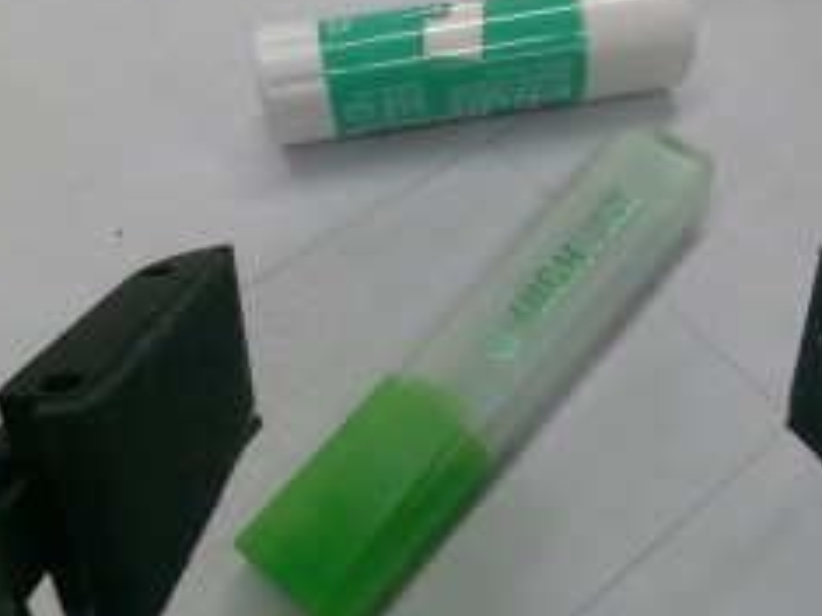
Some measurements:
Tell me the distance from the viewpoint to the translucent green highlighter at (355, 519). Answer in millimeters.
It's about 123 mm away.
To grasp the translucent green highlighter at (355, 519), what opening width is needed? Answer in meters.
Around 0.024 m, I'd say.
